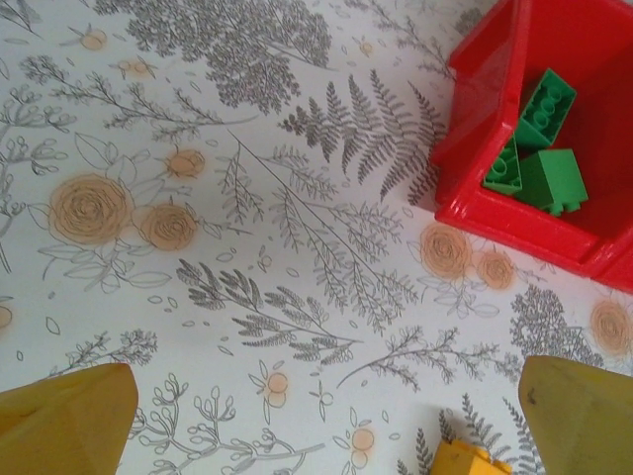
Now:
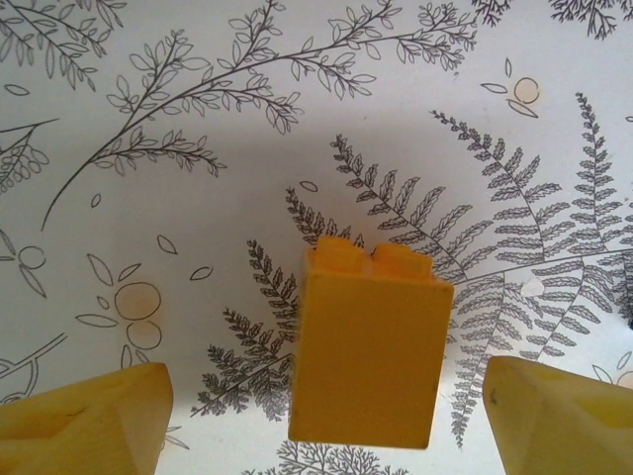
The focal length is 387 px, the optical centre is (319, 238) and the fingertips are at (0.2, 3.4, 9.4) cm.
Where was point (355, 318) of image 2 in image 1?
out of view
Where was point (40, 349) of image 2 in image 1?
[308, 448]
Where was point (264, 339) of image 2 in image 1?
out of view
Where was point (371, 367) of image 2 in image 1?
out of view
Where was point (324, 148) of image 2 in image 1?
[459, 397]
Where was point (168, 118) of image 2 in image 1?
[405, 359]
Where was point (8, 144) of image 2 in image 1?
[340, 344]
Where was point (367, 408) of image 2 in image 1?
out of view
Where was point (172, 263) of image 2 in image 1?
[384, 426]
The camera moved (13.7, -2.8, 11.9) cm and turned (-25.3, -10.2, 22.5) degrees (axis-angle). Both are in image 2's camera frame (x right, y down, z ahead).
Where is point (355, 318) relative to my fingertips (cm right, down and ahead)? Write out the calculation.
Match in image 1: out of view, so can't triangulate
Estimated depth ≈ 8.8 cm
Right of the camera = (x - centre x) * depth / focal length = (355 - 319) * 8.8 / 387 = 0.8 cm
Down from the camera = (y - centre y) * depth / focal length = (318 - 238) * 8.8 / 387 = 1.8 cm
From the fingertips = (right, down, depth) - fingertips = (0.8, 1.8, 8.8) - (0.2, 3.4, 9.4) = (0.6, -1.6, -0.6) cm
Between the fingers? maybe
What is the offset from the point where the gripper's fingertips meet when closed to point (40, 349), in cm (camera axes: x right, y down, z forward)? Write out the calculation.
Match in image 1: (308, 448)
Lens distortion: small
Corrected for the turn = (308, 448) rotated by (25.3, 10.2, -22.5) degrees = (416, 242)
Disparity in x = 416 - 40 = 376 px
Pixels from centre = 416 - 319 = 97 px
Depth = (focal length * move right - pixels from centre * move ahead) / disparity = (387 * 13.7 - 97 * 11.9) / 376 = (5301.9 - 1154.3) / 376 = 4147.6 / 376 = 11.0 cm
Right of the camera ≈ -8.1 cm
Down from the camera ≈ 3.2 cm
From the fingertips = (right, down, depth) - fingertips = (-8.1, 3.2, 11.0) - (0.2, 3.4, 9.4) = (-8.3, -0.2, 1.6) cm
Between the fingers? no
